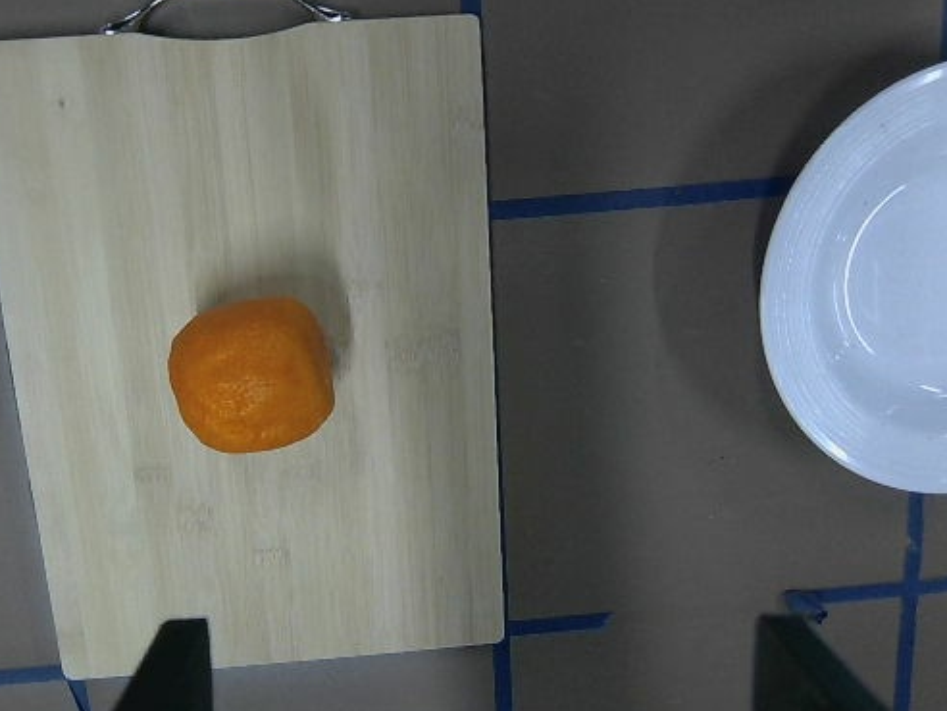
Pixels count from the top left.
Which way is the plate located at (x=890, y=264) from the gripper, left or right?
Right
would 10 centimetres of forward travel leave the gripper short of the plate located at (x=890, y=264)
Yes
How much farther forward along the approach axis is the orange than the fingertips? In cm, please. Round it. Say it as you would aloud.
Twenty-three centimetres
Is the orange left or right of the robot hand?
Left
